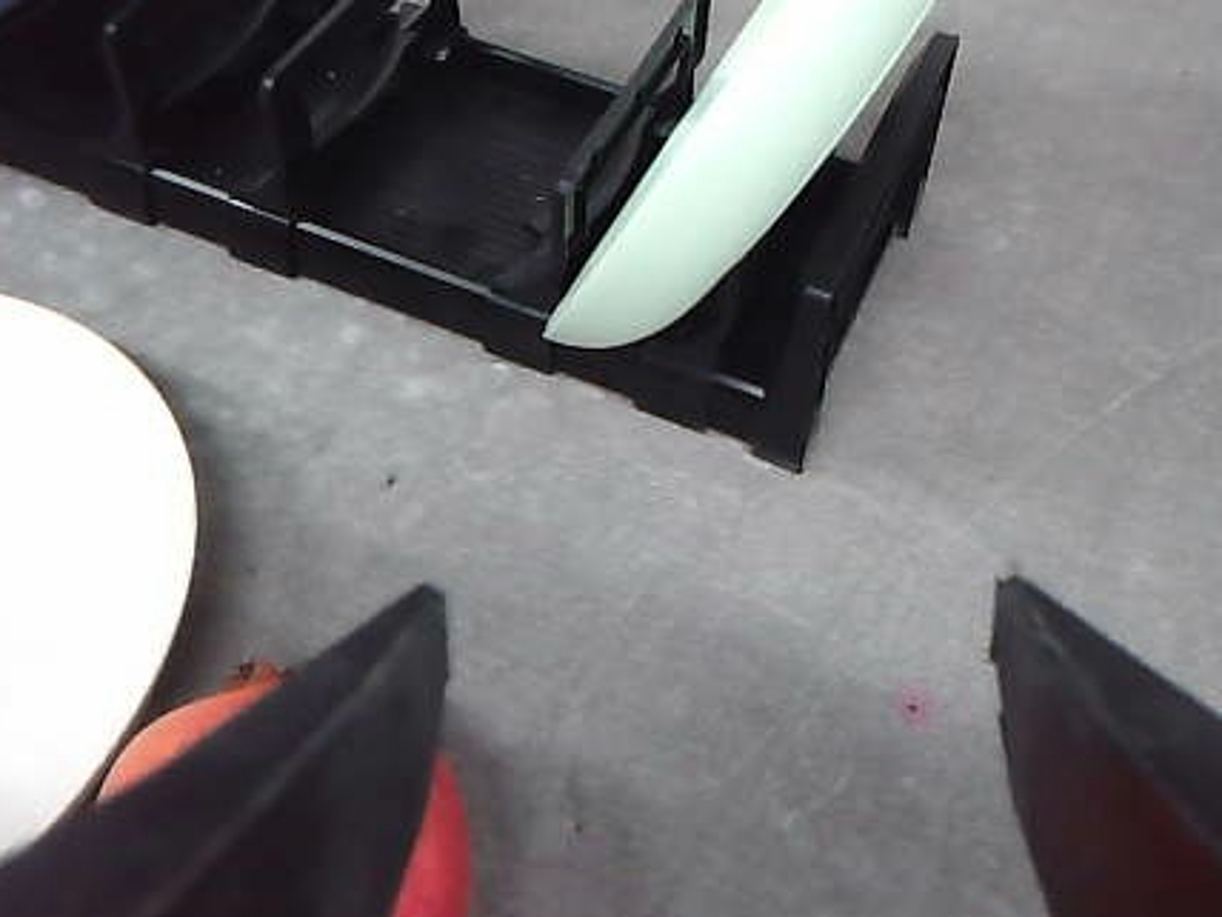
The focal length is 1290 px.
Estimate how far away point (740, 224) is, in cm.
28.5
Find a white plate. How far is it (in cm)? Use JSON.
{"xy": [832, 27], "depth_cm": 26.3}
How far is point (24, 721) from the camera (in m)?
0.31
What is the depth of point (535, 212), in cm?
43.2
